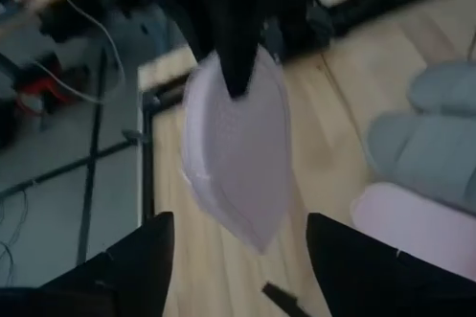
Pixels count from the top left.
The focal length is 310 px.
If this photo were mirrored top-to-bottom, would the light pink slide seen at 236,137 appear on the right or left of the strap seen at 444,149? left
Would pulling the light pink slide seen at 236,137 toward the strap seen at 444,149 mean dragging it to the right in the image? yes
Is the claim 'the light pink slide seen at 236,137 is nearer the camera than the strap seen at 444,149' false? no
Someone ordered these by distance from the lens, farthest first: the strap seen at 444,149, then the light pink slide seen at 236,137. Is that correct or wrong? correct
